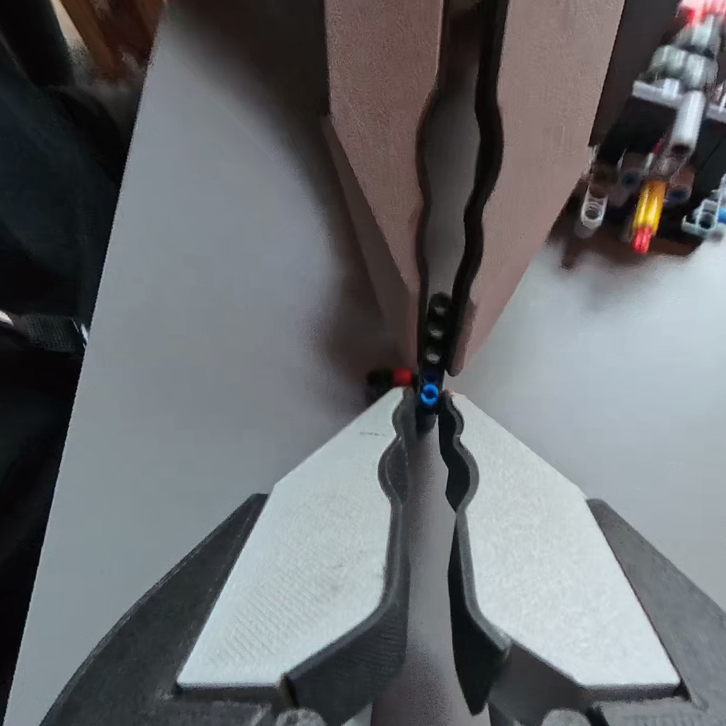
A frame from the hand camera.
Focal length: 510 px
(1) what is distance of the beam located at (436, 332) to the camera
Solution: Roughly 5.7 in
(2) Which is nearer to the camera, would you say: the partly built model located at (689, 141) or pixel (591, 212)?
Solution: The partly built model located at (689, 141)
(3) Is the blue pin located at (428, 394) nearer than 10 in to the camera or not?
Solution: Yes
